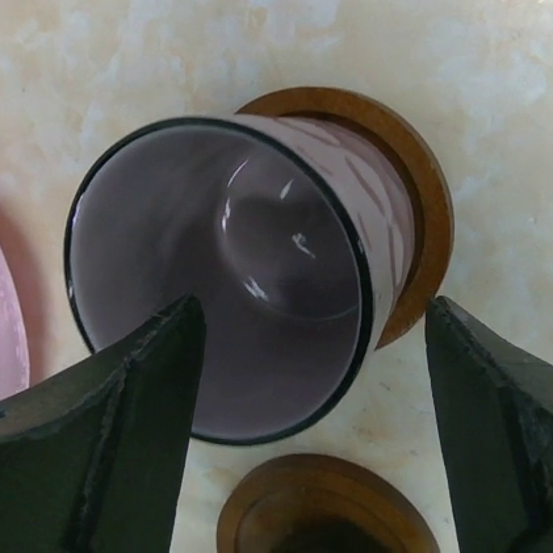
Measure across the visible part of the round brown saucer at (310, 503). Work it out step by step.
Real span ≈ 8.8 cm
Edge pixels: (226, 503), (410, 503)
Apparent span = 410 − 226 = 184 px
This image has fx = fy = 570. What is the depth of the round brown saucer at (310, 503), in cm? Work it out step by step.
Depth = focal length × real span / apparent span = 570 × 8.8 / 184 = 27.3 cm
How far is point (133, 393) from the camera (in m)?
0.093
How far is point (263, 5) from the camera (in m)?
0.221
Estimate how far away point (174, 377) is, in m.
0.119
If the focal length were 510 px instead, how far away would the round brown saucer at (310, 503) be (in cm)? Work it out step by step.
Depth = focal length × real span / apparent span = 510 × 8.8 / 184 = 24.4 cm
